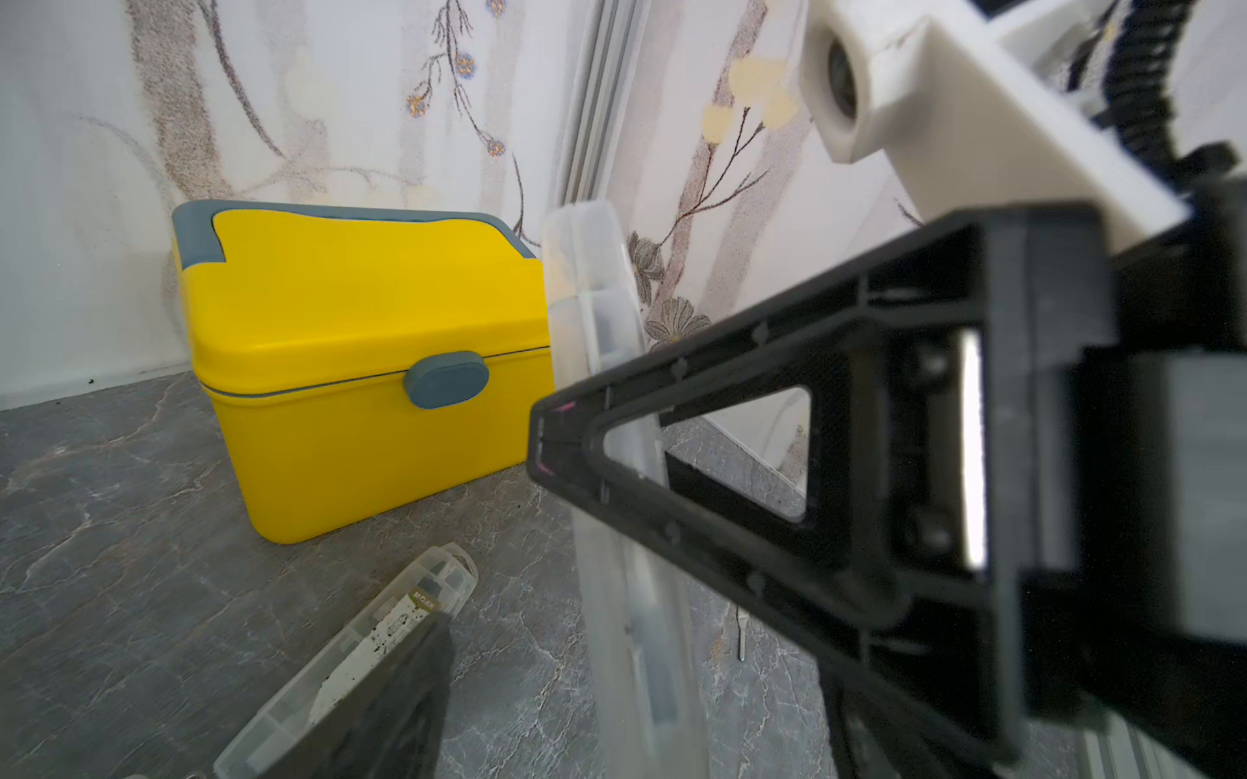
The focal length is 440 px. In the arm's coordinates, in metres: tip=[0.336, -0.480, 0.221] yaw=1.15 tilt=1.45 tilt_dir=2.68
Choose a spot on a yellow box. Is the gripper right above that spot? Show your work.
Yellow box: pixel (357, 315)
Spot straight below the gripper: (634, 632)
Offset right in the image ~ -0.133 m
Offset up in the image ~ 0.153 m
Image right, in the arm's axes = (cos(yaw), sin(yaw)) = (cos(1.15), sin(1.15)) = (0.408, 0.913)
Image up, in the arm's axes = (-sin(yaw), cos(yaw)) = (-0.913, 0.408)
Move = offset right * image right + offset up * image up = -0.133 * (0.408, 0.913) + 0.153 * (-0.913, 0.408) = (-0.194, -0.059) m
Goal = tip + move = (0.336, -0.480) + (-0.194, -0.059) = (0.142, -0.539) m
Length of the move = sqrt((-0.194)**2 + (-0.059)**2) = 0.203 m
Lined up (within 0.02 m)? 0.203 >= 0.02, so no
